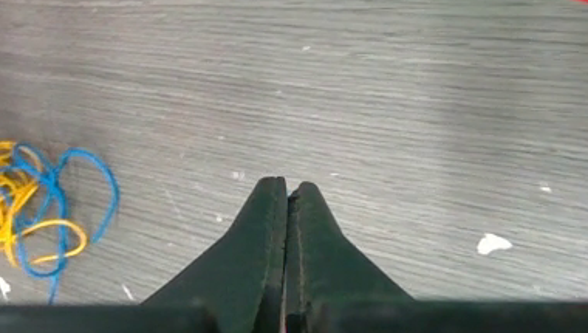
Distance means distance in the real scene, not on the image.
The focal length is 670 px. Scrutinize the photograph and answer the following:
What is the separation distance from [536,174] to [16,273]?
0.939ft

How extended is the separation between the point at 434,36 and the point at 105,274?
20.4 centimetres

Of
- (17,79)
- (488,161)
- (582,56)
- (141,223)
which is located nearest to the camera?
(582,56)

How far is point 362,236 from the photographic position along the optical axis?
0.258 meters

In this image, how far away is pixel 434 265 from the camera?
24.5 centimetres

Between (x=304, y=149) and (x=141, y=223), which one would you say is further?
(x=141, y=223)

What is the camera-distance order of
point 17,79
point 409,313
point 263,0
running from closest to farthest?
point 409,313, point 263,0, point 17,79

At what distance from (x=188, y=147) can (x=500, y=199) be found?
0.134 m

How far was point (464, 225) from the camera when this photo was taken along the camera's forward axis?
0.772ft

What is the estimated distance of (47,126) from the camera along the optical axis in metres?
0.338

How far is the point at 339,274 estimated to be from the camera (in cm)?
9.2

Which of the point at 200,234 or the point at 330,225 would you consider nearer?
the point at 330,225

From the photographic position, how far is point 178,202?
30.2cm

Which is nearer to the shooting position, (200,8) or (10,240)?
(200,8)

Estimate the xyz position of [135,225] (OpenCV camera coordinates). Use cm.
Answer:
(-7.5, 2.7, 31.9)

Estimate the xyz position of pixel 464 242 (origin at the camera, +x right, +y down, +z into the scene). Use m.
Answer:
(0.060, 0.026, 0.237)

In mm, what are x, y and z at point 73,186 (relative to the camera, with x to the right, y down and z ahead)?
(-110, 10, 336)

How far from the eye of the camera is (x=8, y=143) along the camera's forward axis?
1.160 ft

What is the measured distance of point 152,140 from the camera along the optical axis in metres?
0.302

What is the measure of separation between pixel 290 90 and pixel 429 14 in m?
0.063

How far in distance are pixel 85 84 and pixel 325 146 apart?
0.427 ft

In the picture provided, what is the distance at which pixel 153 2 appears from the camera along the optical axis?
0.286 meters

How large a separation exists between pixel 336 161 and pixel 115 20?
0.124 m
